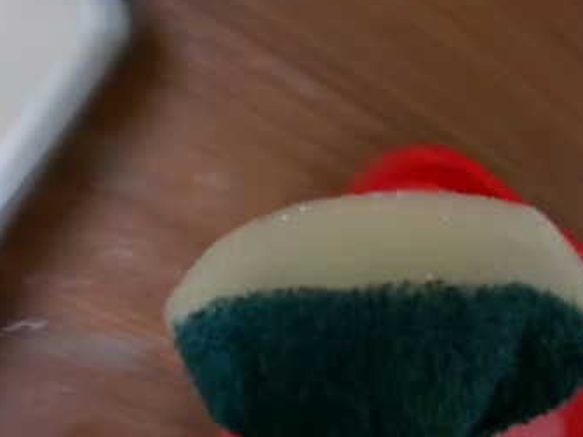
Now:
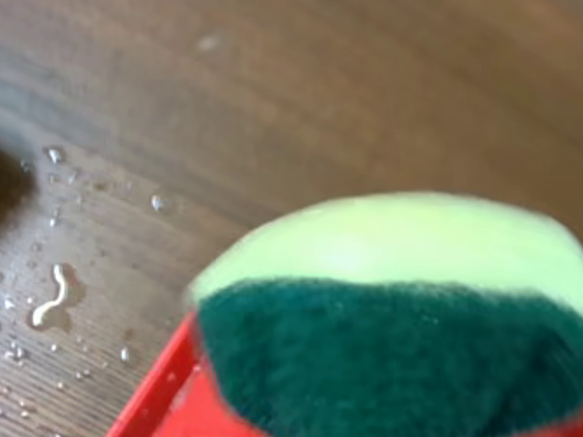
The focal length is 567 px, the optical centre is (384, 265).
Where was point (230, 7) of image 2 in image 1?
out of view
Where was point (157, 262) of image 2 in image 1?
[305, 151]
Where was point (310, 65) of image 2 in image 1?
out of view
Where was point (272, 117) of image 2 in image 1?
[400, 1]
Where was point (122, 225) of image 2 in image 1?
[271, 111]
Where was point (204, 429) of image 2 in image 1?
hidden
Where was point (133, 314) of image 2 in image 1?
[288, 201]
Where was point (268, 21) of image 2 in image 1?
out of view
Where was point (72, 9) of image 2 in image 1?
out of view
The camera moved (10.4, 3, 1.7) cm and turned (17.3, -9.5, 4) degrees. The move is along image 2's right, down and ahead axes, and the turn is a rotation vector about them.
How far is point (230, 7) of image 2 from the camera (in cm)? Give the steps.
Match in image 1: out of view, so can't triangulate
Estimated depth ≈ 29.0 cm
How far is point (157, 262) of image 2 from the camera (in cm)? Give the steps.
Match in image 1: (305, 151)
Lens distortion: small
Without the rotation = (305, 151) rotated by (-17.3, 9.5, -4) degrees = (399, 327)
Shift in x = 399 - 157 = 242 px
Pixels from centre = 399 - 384 = 15 px
Depth = (focal length · move right - pixels from centre · move ahead) / shift = (567 · 10.4 - 15 · 1.7) / 242 = (5896.8 - 25.5) / 242 = 5871.3 / 242 = 24.3 cm
